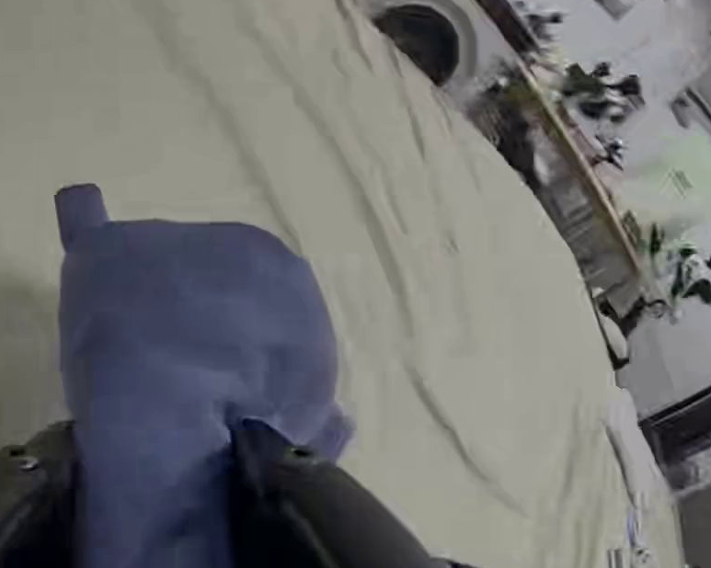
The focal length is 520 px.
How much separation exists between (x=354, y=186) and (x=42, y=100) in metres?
0.329

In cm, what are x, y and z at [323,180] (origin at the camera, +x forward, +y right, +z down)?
(46.8, -2.7, -9.2)

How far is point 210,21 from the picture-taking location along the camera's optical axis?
43.0cm

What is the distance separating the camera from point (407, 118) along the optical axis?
32.00 inches

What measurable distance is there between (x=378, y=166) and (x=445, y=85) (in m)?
1.336

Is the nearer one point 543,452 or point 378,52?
point 543,452

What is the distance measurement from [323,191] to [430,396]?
207 mm

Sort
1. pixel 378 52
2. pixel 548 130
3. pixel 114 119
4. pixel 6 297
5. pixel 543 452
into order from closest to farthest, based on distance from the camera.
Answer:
pixel 6 297
pixel 114 119
pixel 543 452
pixel 378 52
pixel 548 130

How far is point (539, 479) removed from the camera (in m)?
0.663

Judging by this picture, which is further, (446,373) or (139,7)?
(446,373)

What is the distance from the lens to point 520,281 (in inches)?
36.65

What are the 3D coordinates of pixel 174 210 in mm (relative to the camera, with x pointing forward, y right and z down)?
(297, -107, -44)

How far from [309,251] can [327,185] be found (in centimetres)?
9.8

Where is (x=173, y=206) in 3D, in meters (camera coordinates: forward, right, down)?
(0.297, -0.107, -0.046)

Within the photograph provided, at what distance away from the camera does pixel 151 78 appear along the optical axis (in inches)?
12.81

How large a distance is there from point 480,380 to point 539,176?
15.472 ft

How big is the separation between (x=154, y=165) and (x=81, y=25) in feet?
0.383

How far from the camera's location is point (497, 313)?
0.743 metres

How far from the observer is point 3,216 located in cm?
19.9

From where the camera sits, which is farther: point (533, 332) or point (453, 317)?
point (533, 332)

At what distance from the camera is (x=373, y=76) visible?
0.780 m

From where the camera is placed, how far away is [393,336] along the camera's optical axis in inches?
18.11

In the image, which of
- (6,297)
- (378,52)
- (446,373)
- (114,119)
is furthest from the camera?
(378,52)
